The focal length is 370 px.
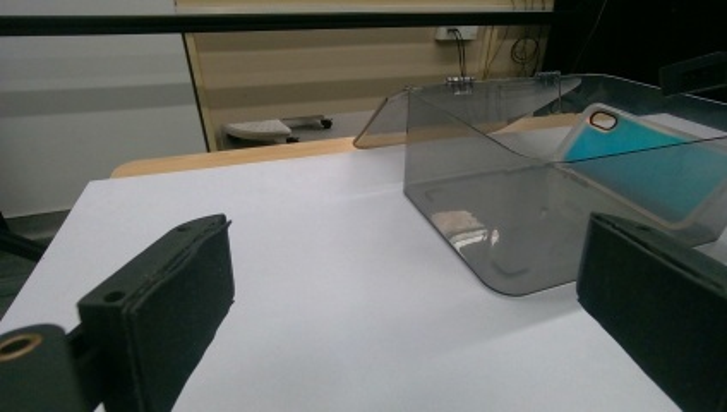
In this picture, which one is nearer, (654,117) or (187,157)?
(654,117)

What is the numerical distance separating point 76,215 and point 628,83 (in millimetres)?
521

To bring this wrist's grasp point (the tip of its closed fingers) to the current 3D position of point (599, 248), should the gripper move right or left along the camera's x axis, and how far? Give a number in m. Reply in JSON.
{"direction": "right", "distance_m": 0.042}

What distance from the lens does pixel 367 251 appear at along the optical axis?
0.934ft

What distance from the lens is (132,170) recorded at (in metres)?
0.44

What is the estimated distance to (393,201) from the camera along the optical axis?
0.35m

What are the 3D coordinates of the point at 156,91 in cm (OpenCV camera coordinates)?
(-68.7, -37.8, 122.3)

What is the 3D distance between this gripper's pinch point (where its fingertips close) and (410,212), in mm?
222

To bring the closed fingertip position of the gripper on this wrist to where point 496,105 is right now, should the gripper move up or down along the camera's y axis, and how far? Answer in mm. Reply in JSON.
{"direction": "up", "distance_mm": 107}

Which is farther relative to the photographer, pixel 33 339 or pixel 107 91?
pixel 107 91

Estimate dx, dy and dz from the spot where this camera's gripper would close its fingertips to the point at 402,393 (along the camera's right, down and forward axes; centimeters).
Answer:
(0.9, 8.7, 7.3)

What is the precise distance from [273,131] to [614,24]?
1.50 meters

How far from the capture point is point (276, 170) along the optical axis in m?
0.40

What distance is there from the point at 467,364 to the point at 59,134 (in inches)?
57.34

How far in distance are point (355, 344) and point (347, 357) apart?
0.01 meters

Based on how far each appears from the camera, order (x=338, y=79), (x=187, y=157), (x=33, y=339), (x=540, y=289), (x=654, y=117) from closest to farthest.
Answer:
(x=33, y=339) → (x=540, y=289) → (x=654, y=117) → (x=187, y=157) → (x=338, y=79)

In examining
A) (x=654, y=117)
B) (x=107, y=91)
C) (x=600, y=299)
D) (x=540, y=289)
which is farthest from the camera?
(x=107, y=91)

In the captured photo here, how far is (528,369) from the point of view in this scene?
198 mm

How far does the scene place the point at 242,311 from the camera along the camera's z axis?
0.760 ft

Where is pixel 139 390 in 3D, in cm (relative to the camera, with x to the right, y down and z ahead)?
(-3.7, 3.0, 6.1)

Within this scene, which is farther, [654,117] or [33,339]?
[654,117]

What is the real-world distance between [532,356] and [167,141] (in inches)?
54.93

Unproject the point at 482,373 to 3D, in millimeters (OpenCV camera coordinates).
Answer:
(63, 89, 197)

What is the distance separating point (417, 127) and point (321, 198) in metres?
0.11

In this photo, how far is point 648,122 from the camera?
0.34 metres

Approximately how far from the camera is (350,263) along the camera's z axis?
273 millimetres

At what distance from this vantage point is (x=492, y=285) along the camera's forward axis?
247mm
